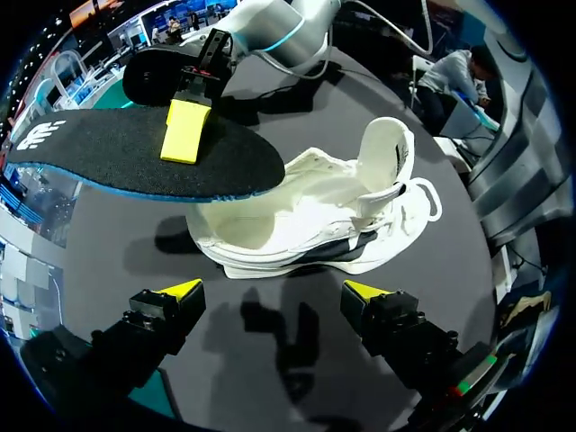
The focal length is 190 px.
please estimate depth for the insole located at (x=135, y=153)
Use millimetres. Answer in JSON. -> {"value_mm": 77}
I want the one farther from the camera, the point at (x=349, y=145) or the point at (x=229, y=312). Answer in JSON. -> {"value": "point at (x=349, y=145)"}
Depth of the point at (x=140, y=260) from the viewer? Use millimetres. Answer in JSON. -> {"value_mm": 233}
